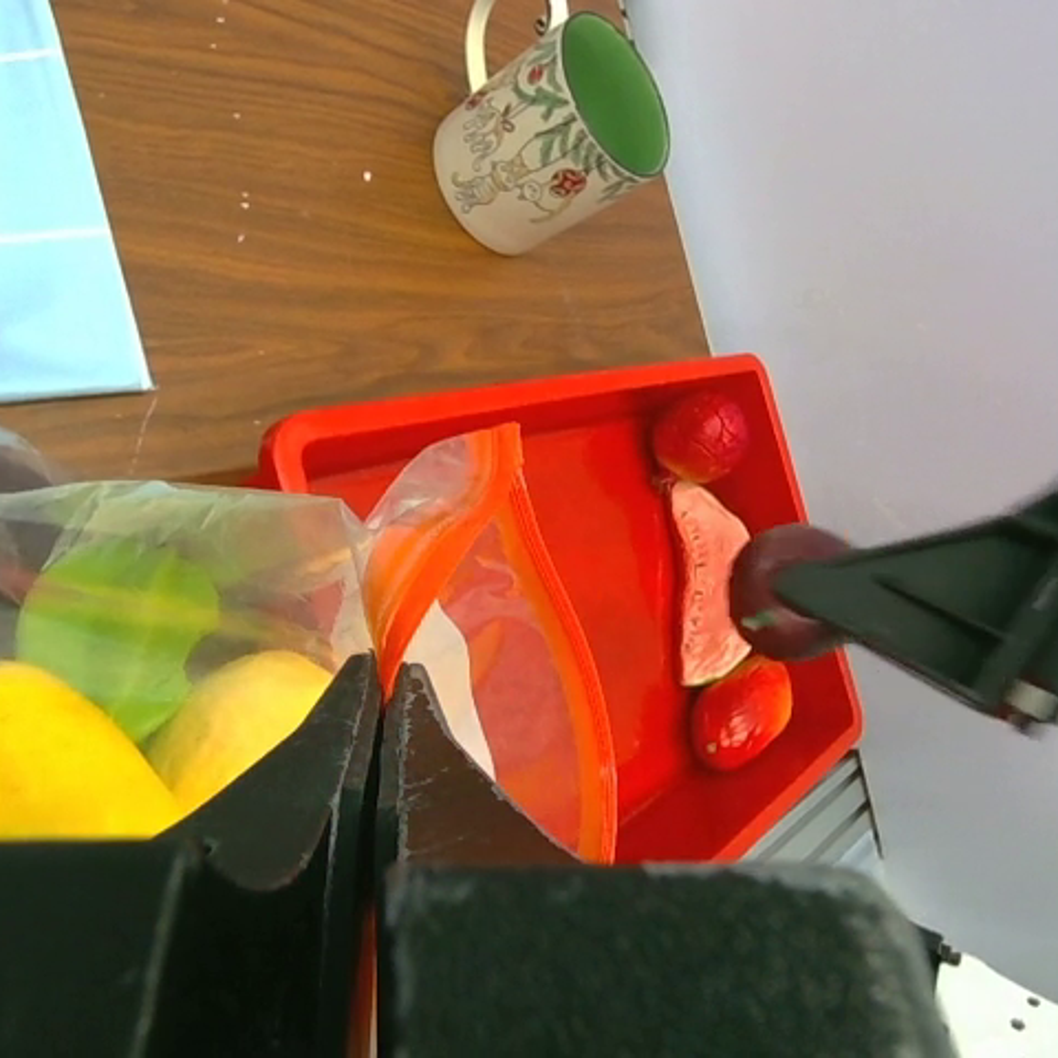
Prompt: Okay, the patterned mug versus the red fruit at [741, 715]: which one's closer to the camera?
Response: the patterned mug

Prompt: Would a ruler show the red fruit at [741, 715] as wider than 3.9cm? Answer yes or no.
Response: yes

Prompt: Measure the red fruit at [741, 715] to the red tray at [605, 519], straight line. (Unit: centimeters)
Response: 16.2cm

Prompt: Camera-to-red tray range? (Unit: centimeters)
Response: 59.0cm

